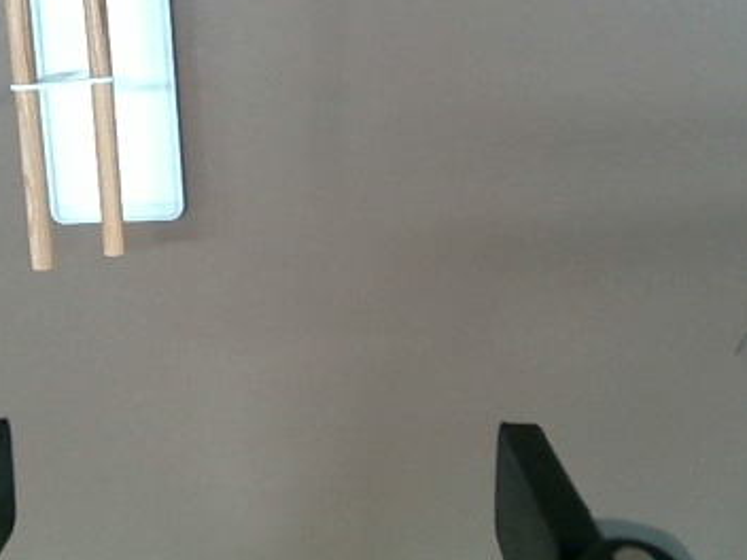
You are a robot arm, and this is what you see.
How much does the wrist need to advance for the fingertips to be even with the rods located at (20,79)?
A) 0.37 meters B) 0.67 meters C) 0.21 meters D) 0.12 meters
A
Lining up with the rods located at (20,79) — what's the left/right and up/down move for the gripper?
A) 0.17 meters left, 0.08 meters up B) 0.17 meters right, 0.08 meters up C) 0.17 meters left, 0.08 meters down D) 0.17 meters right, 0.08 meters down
A
